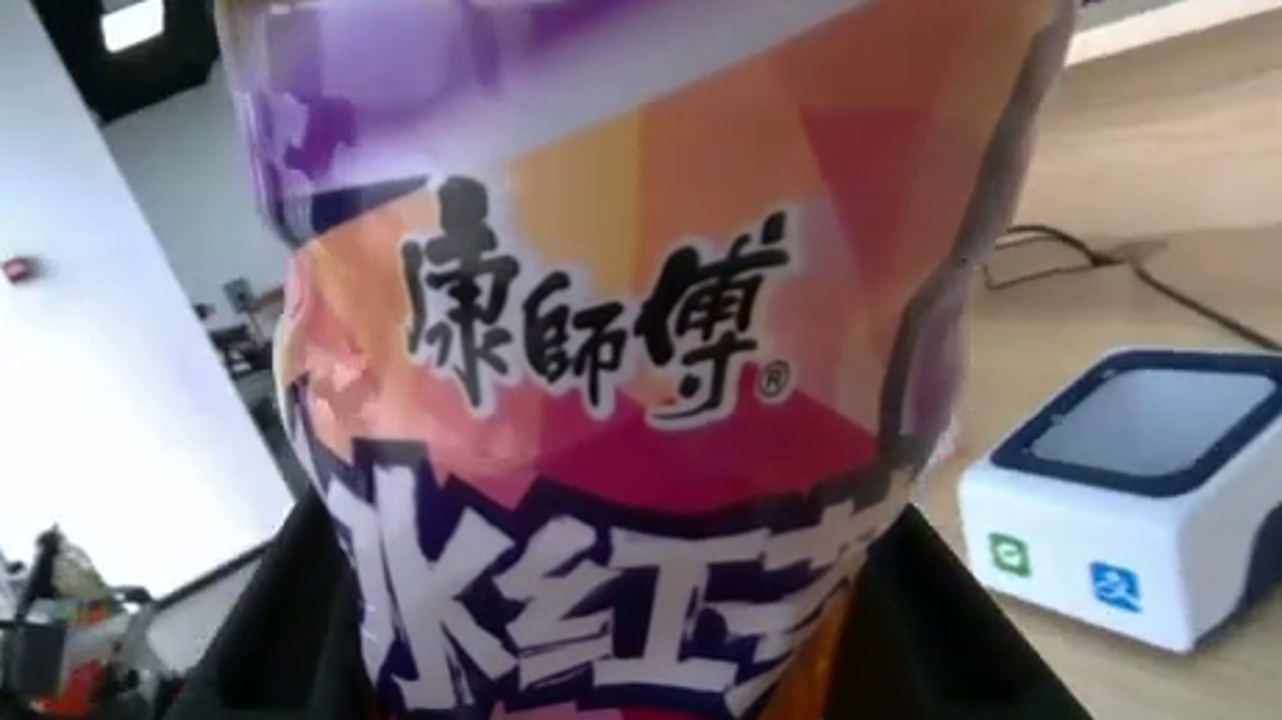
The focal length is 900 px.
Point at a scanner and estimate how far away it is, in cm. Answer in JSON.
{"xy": [1155, 498], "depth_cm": 31.3}
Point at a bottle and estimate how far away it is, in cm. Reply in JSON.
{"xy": [610, 446], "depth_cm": 6.4}
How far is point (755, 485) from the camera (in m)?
0.067
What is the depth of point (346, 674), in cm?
8.3
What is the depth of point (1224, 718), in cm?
29.3
